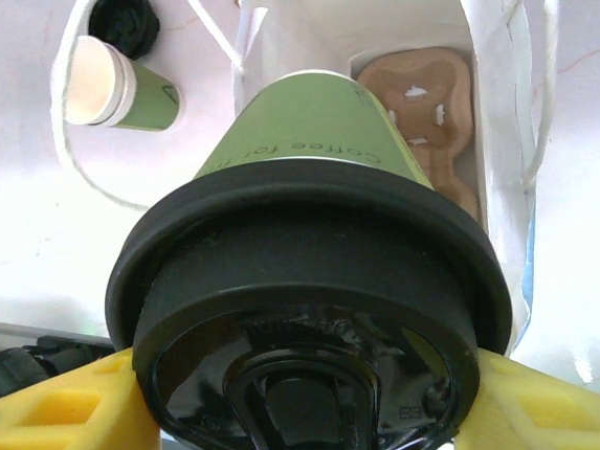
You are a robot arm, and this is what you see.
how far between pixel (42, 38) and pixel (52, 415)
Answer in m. Approx. 0.714 m.
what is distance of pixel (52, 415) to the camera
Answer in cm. Approx. 7.3 cm.
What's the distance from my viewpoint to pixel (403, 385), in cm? Approx. 7.6 cm.
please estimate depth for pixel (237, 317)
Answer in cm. Approx. 6.7 cm.
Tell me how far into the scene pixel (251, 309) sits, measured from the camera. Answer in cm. Approx. 6.3 cm.
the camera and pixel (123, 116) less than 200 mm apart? No.
